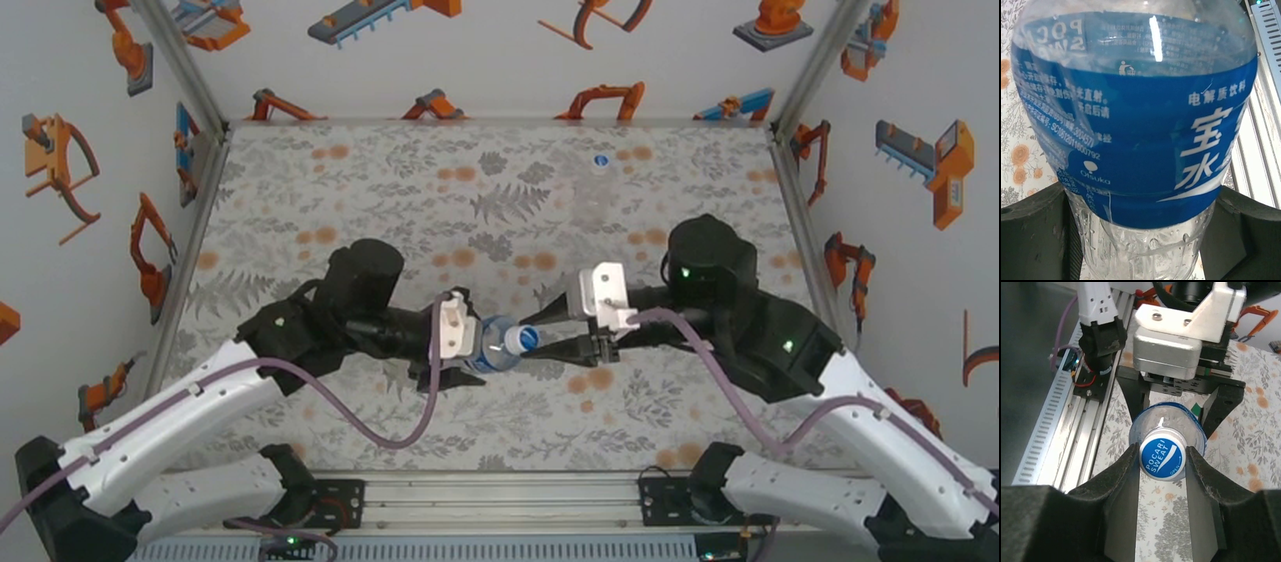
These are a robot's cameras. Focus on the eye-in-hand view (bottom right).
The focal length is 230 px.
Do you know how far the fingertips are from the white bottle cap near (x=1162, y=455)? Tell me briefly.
Looks like 0.6 inches.
